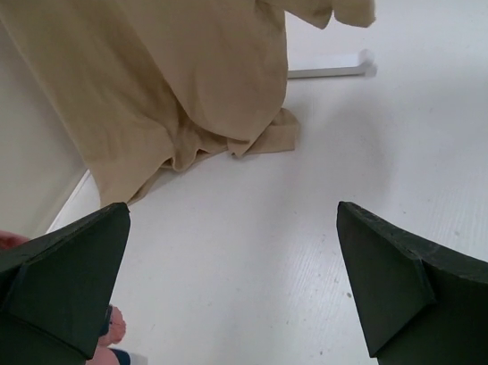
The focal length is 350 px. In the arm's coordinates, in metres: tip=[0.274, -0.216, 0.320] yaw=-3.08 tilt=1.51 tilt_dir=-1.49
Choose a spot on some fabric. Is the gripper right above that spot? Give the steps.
Fabric: pixel (155, 51)
Spot straight below the gripper: (325, 336)
Error right in the image ≈ -0.154 m
Error up in the image ≈ 0.327 m
Image right, in the arm's axes = (cos(yaw), sin(yaw)) = (cos(-3.08), sin(-3.08)) = (-0.998, -0.062)
Image up, in the arm's axes = (-sin(yaw), cos(yaw)) = (0.062, -0.998)
Move = error right * image right + error up * image up = -0.154 * (-0.998, -0.062) + 0.327 * (0.062, -0.998) = (0.174, -0.317) m
New position = tip + move = (0.274, -0.216) + (0.174, -0.317) = (0.448, -0.533) m
Distance to move = sqrt(0.174^2 + (-0.317)^2) = 0.362 m
Lined up (within 0.02 m)? 0.362 >= 0.02, so no
